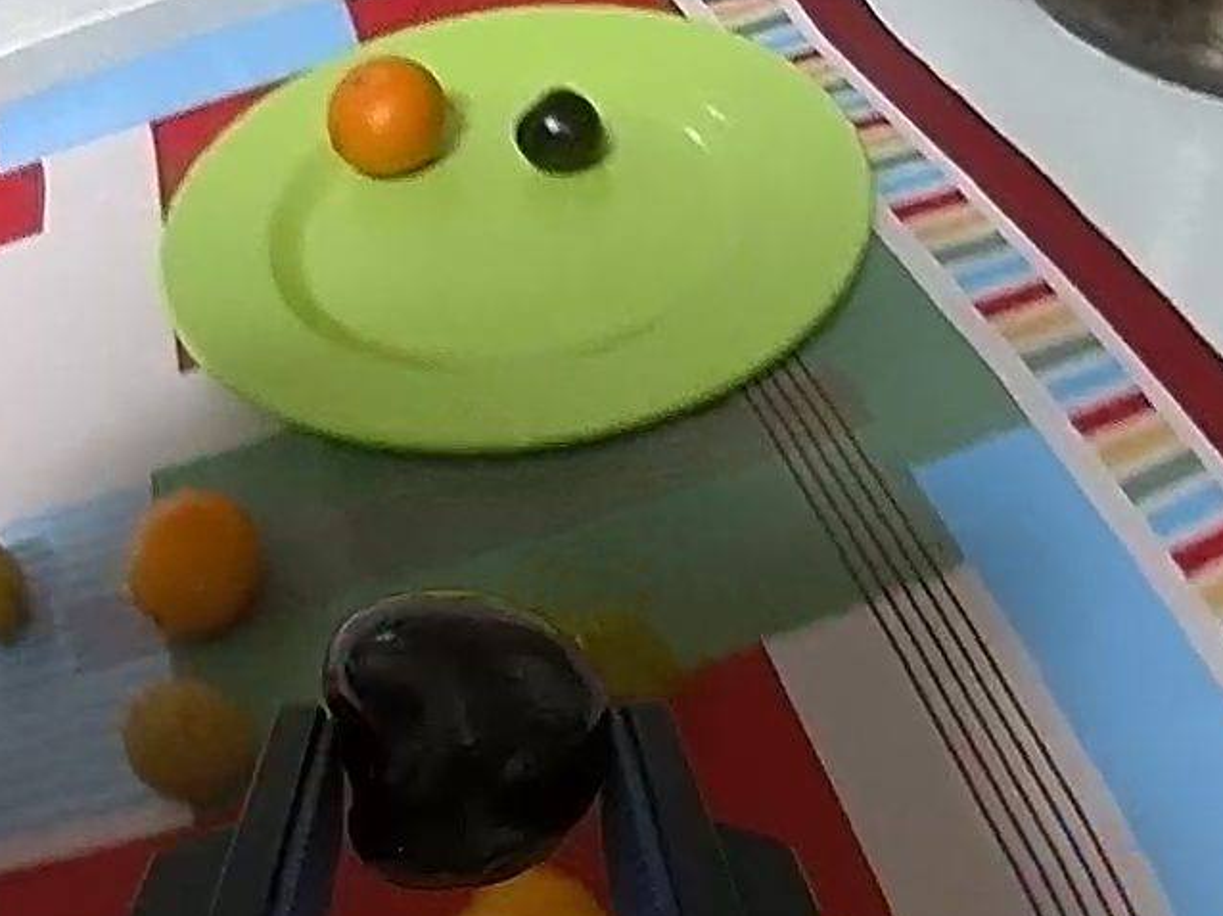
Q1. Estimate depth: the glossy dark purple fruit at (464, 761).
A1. Roughly 103 millimetres.

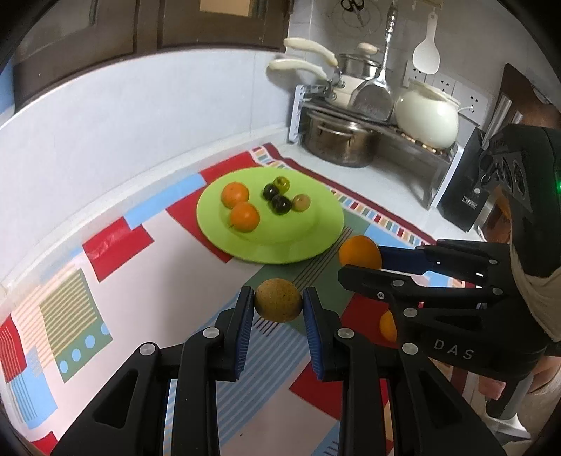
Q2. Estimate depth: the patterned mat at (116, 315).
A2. Roughly 189 millimetres.

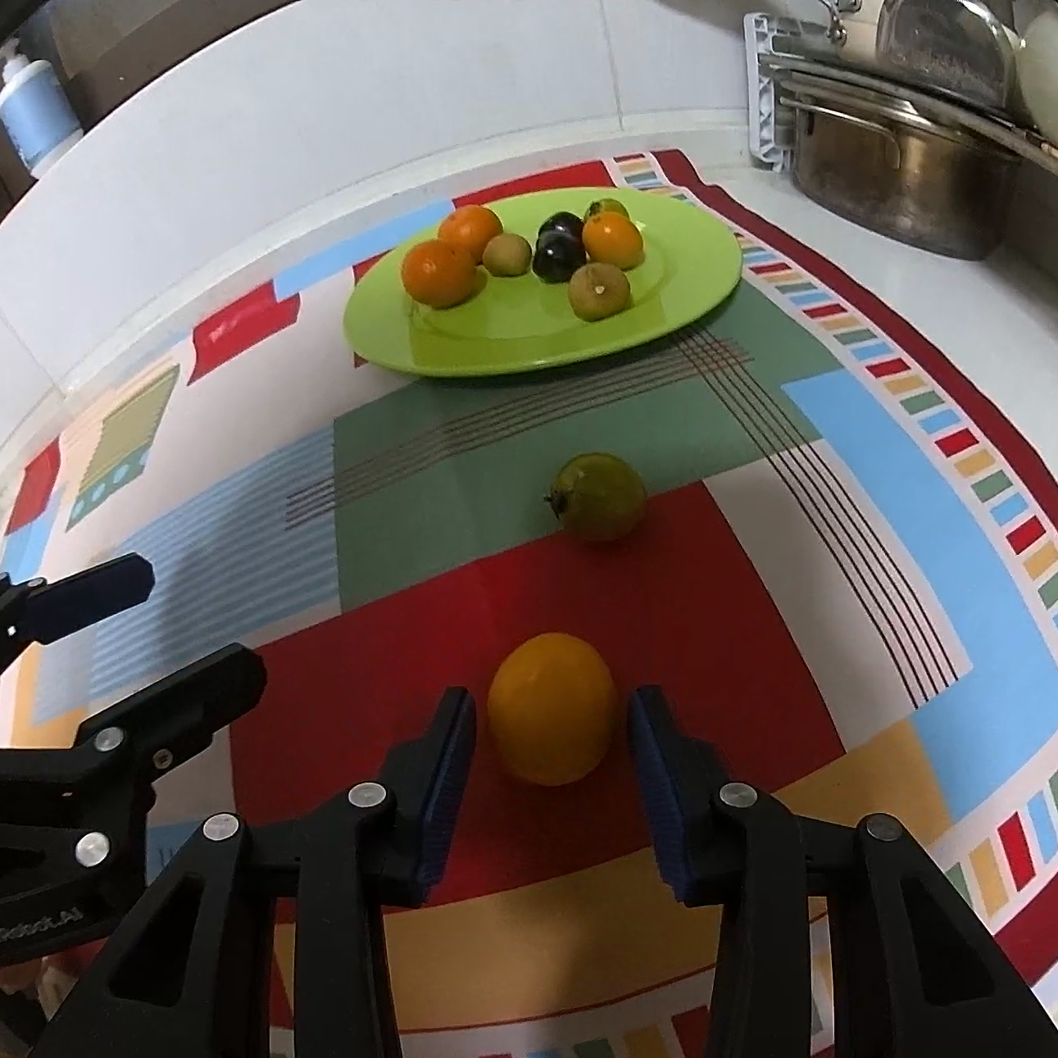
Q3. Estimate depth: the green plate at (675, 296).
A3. Roughly 204 millimetres.

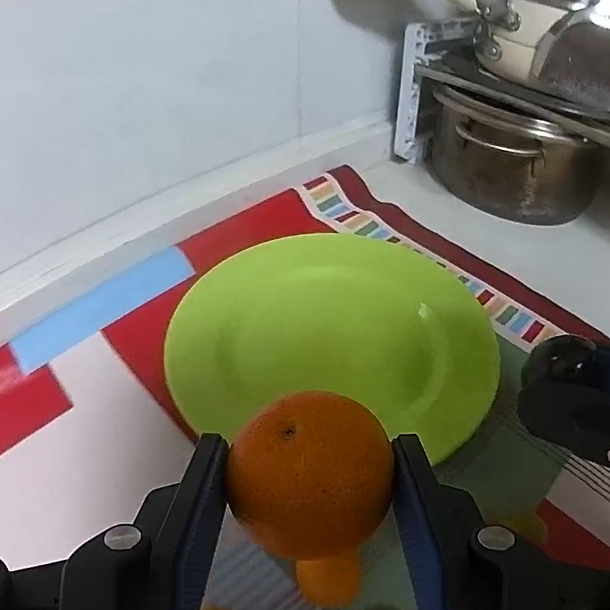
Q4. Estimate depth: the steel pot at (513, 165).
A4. Roughly 413 millimetres.

